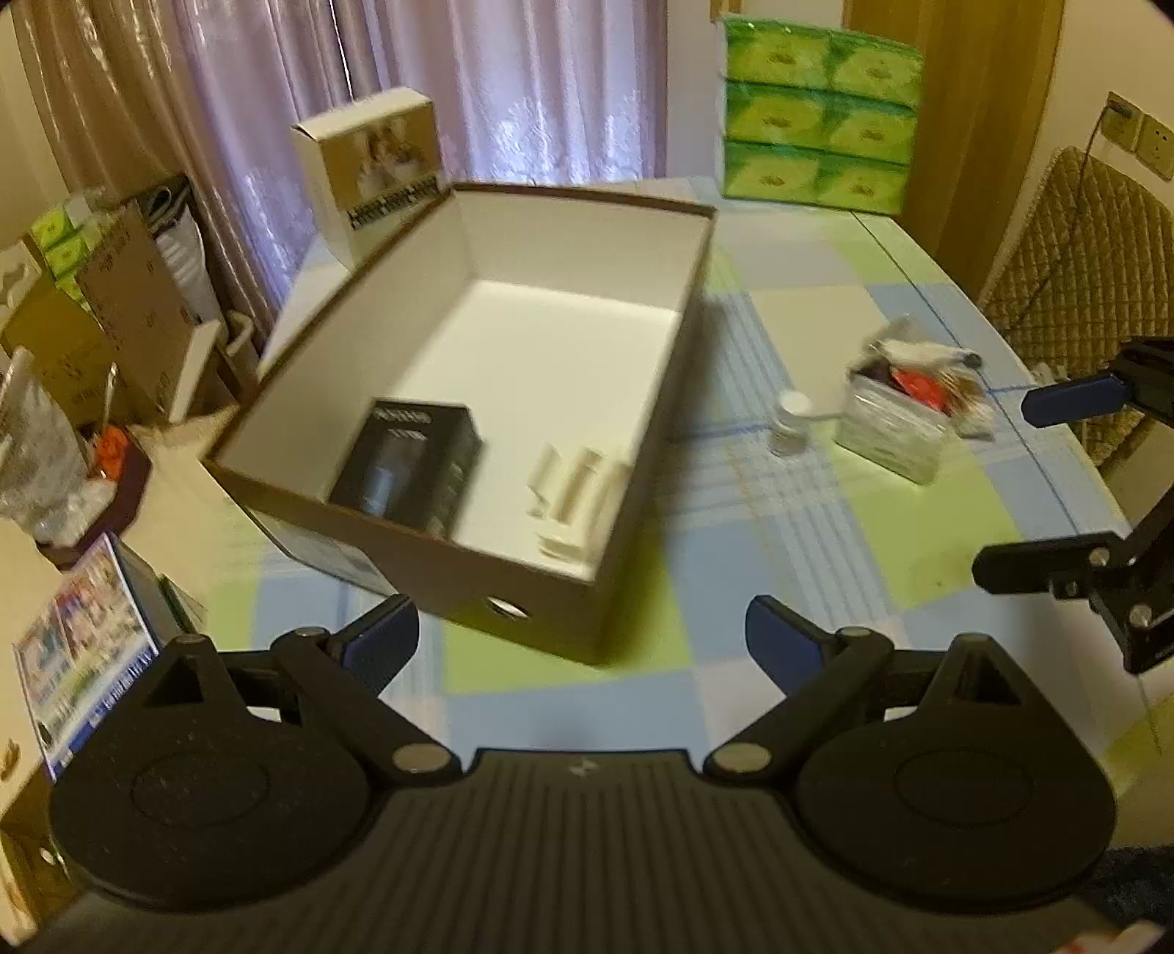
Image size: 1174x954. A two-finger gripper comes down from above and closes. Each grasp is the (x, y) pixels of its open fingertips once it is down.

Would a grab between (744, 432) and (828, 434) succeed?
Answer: Yes

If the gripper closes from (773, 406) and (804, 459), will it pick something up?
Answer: Yes

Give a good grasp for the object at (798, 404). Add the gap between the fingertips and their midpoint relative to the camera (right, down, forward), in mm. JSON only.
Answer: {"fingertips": [[756, 420], [818, 445]], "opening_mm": 52, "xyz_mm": [155, -27, 397]}

